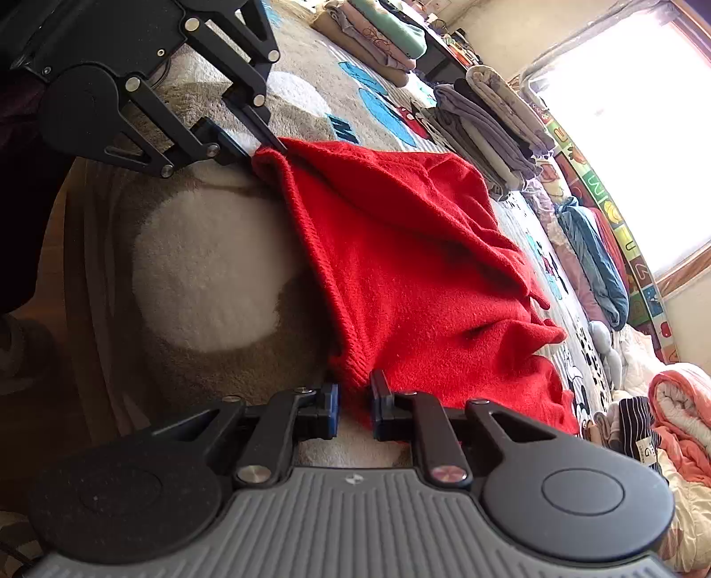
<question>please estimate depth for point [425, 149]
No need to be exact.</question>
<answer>~17 inches</answer>
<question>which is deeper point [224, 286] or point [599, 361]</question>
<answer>point [599, 361]</answer>
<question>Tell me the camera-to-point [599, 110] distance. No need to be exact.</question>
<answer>~49 inches</answer>
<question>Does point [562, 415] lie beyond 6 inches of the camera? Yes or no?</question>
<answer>yes</answer>
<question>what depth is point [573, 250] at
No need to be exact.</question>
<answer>~44 inches</answer>
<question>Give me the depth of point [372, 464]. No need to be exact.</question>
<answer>~6 inches</answer>
